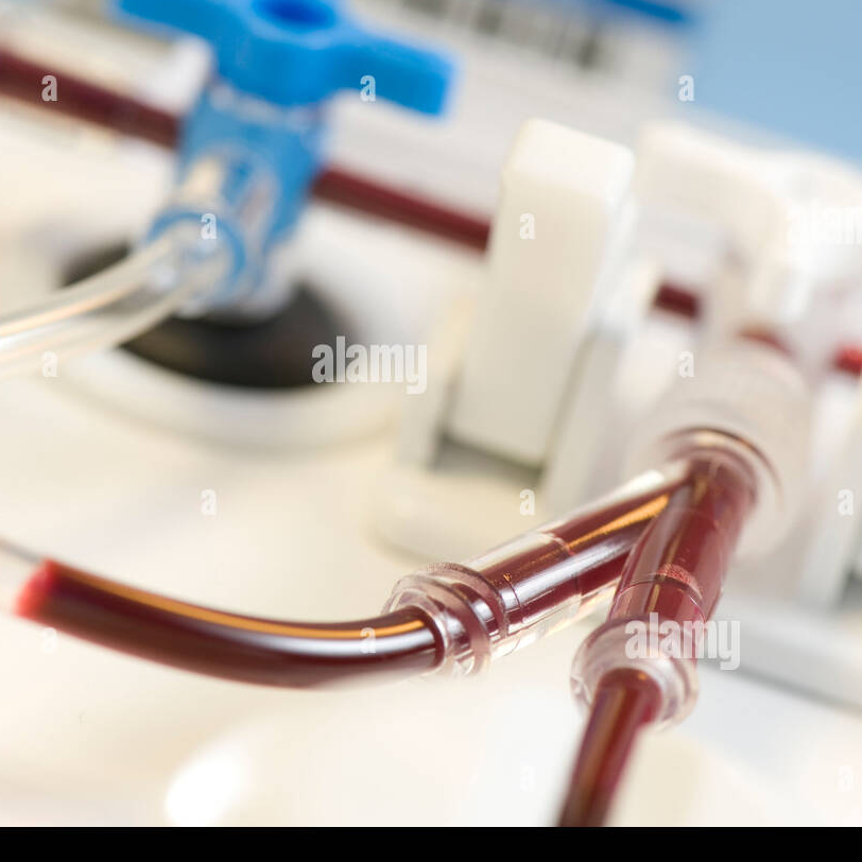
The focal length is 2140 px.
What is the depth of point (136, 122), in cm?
22.4
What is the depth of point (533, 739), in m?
0.18
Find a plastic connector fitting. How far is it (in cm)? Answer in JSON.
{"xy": [272, 83], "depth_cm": 19.7}
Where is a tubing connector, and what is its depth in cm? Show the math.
Position in the image: (531, 578)
Opposite edges: (434, 631), (674, 481)
Apparent size = √((674 − 434)² + (631 − 481)²) = 283 px
Real size ≈ 2.1 cm
Depth = focal length × real size ÷ apparent size = 2140 × 2.1 ÷ 283 = 15.9 cm
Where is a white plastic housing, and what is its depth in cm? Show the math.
Position in the image: (538, 286)
Opposite edges: (497, 453), (580, 134)
Apparent size = √((580 − 497)² + (453 − 134)²) = 330 px
Real size ≈ 2.9 cm
Depth = focal length × real size ÷ apparent size = 2140 × 2.9 ÷ 330 = 18.8 cm
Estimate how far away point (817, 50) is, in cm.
26.6
